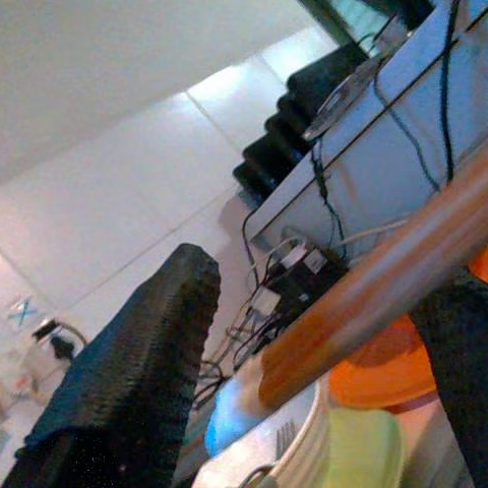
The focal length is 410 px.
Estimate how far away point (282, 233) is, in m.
0.870
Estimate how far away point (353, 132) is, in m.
0.557
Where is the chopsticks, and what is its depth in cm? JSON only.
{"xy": [450, 233], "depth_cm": 6.5}
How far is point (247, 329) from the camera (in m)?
0.867
